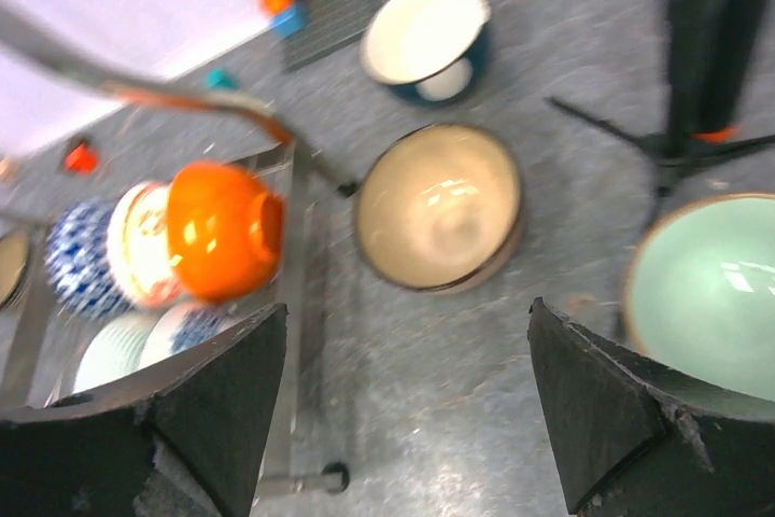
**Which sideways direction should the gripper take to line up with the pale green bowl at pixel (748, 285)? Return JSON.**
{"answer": "right"}

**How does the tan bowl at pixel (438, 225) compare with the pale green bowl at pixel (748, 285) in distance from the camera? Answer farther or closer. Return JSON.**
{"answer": "farther"}

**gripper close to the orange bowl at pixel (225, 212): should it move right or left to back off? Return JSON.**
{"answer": "right"}

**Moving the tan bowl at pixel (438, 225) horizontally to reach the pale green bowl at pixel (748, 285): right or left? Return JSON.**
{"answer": "right"}

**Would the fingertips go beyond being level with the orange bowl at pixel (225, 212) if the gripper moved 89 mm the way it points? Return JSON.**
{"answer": false}

